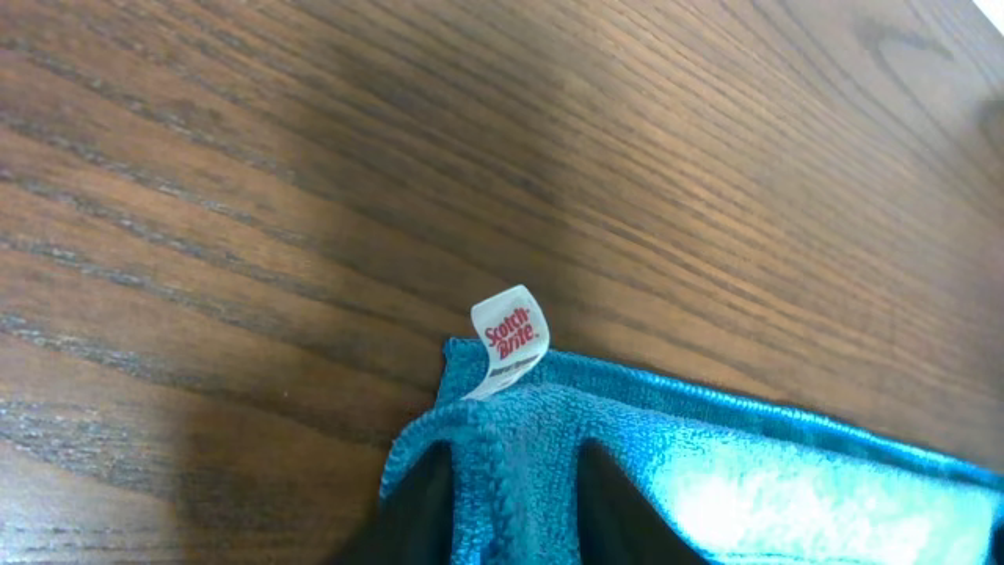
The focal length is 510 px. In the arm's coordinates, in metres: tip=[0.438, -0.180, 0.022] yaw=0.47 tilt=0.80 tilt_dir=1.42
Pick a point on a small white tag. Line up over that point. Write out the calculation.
Small white tag: at (509, 341)
Spot straight below the gripper: (500, 463)
Gap right in the picture ≈ 0.016 m
Gap up in the picture ≈ 0.024 m
Picture right, in the arm's axes = (cos(yaw), sin(yaw)) = (cos(0.47), sin(0.47)) = (0.892, 0.453)
Picture up, in the arm's axes = (-sin(yaw), cos(yaw)) = (-0.453, 0.892)
Move = gap right × picture right + gap up × picture up = 0.016 × (0.892, 0.453) + 0.024 × (-0.453, 0.892) = (0.003, 0.029) m
Goal = tip + move = (0.438, -0.180) + (0.003, 0.029) = (0.441, -0.151) m
Length of the move = √(0.003² + 0.029²) = 0.029 m
Already lined up (within 0.02 m)? 0.029 ≥ 0.02, so no
